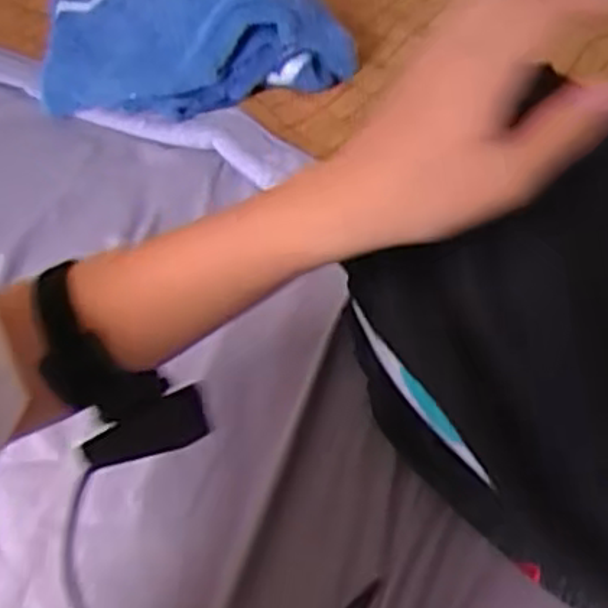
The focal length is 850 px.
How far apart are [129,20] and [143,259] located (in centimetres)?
63.2

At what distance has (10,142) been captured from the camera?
98.9 centimetres

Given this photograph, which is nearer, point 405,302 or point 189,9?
point 405,302

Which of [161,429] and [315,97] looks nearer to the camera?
[161,429]

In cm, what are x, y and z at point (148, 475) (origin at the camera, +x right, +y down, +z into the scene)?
(-12.0, 13.2, 67.1)

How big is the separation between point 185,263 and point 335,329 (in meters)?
0.32

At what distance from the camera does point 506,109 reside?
14.24 inches

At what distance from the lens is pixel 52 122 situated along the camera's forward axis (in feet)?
3.28

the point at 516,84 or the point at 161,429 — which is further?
the point at 161,429

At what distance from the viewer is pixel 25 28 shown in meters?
1.15

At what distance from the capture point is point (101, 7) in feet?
3.24

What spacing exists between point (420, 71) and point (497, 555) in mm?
355

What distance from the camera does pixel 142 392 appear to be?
0.45 metres

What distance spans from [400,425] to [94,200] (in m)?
0.43

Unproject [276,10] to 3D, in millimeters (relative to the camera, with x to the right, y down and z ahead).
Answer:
(-29, -313, 889)

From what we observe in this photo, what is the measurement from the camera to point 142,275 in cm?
43.5

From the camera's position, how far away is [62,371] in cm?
43.5

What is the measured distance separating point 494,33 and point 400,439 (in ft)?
1.13

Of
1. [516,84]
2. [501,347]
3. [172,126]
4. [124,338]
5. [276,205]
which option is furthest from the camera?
[172,126]

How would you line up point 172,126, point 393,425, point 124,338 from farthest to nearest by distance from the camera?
point 172,126 → point 393,425 → point 124,338

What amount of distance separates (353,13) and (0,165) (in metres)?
0.47

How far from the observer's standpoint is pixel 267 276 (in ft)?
1.36

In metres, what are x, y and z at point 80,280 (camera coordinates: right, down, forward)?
(-0.118, -0.012, 0.453)
